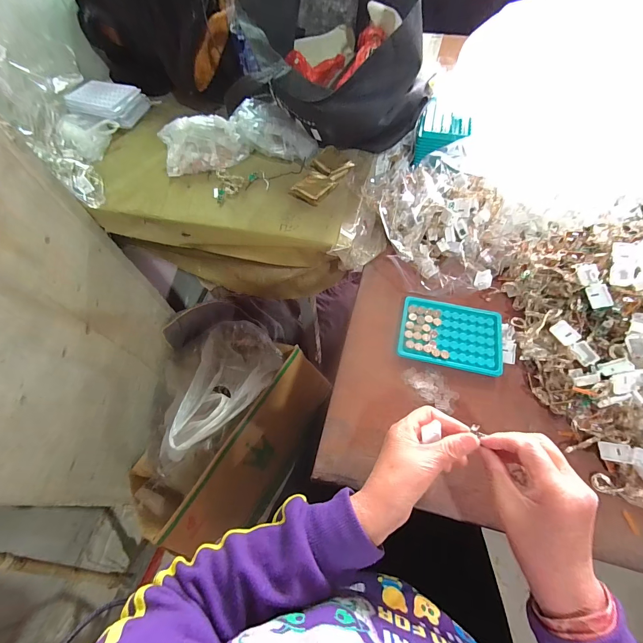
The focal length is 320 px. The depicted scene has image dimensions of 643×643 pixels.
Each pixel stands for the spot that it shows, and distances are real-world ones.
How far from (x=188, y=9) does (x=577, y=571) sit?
0.94 metres

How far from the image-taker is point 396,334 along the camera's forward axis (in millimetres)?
443

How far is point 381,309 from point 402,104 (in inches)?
13.65

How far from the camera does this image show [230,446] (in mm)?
603

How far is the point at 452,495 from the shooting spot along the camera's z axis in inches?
13.68

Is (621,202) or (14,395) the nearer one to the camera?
(14,395)

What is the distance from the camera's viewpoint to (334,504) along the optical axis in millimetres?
297

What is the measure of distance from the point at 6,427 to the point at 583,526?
70.7 cm

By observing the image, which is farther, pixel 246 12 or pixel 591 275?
pixel 246 12

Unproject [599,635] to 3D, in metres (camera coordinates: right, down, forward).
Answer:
(0.193, 0.218, 0.223)

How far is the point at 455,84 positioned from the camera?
56.7cm

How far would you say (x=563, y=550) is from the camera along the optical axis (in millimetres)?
239

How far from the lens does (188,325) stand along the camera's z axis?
832 millimetres

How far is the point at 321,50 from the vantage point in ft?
2.54

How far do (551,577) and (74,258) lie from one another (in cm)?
74.0

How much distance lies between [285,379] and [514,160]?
1.966ft

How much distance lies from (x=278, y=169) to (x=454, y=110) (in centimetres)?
33.6

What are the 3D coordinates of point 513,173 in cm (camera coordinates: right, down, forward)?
(34.6, -26.7, 57.9)

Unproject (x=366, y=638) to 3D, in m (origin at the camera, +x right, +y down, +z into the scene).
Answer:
(0.032, 0.227, 0.230)

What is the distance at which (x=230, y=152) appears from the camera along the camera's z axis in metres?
0.61

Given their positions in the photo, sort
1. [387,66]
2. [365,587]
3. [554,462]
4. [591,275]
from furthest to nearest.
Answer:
[387,66]
[591,275]
[365,587]
[554,462]

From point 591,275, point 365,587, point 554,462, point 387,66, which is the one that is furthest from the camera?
point 387,66

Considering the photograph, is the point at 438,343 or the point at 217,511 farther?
the point at 217,511
